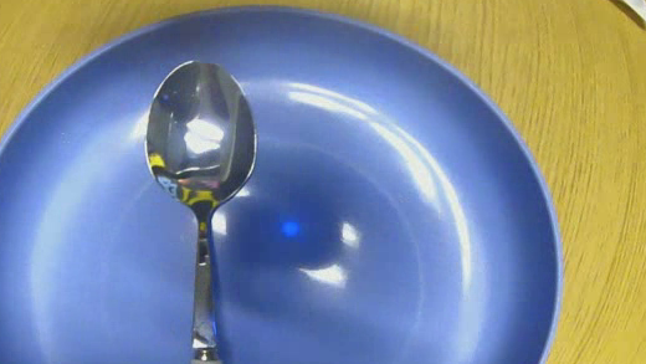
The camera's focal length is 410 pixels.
Query: Locate a plate and estimate the distance from the camera (meters). Answer "not visible" if you can't see it.
Result: (x=398, y=302), 0.130 meters
Query: Length of the straight line joining the spot at pixel (x=104, y=159) and the spot at pixel (x=336, y=313)? In meters, please.
Result: 0.093
